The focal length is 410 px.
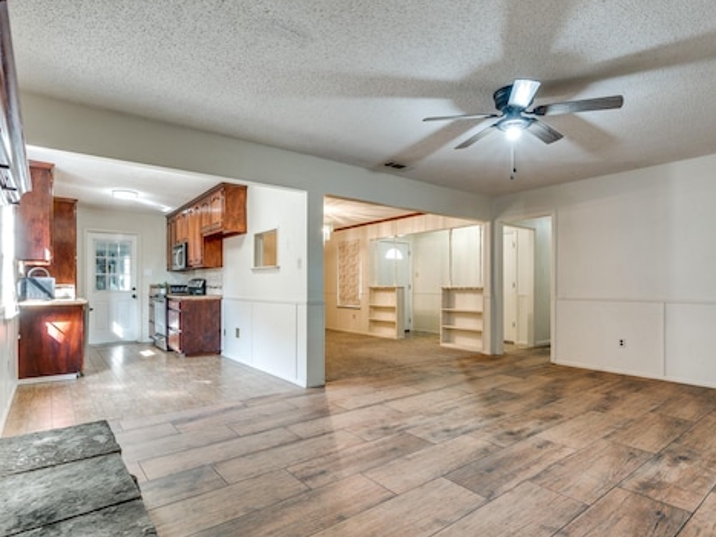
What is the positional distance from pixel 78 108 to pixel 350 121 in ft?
6.29

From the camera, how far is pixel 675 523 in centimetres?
170

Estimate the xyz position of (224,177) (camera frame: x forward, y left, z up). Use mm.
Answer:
(3530, 1146, 775)

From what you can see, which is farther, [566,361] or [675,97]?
[566,361]

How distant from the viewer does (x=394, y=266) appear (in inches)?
352

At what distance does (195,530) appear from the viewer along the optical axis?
167cm

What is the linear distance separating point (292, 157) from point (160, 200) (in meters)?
3.30

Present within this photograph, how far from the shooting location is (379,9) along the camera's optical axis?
76.2 inches

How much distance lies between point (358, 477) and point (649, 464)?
5.47 ft

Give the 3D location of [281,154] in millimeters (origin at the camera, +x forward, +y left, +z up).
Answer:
(3866, 721, 1063)

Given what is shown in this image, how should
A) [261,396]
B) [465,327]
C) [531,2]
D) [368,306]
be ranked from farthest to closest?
[368,306] > [465,327] > [261,396] > [531,2]

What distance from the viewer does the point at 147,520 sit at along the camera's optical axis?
1161 millimetres

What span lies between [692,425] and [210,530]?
327 cm

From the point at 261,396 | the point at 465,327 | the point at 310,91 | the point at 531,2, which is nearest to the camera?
the point at 531,2

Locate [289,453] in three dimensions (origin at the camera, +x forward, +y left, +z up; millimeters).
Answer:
(2407, 418, -1119)

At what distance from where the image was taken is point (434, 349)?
21.3ft

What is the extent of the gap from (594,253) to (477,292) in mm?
1947

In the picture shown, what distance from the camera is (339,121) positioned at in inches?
126

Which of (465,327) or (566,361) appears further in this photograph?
(465,327)

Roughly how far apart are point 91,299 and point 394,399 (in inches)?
233

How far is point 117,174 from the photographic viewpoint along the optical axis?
470cm

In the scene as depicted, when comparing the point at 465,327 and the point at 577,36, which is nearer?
the point at 577,36

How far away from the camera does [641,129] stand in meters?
3.34
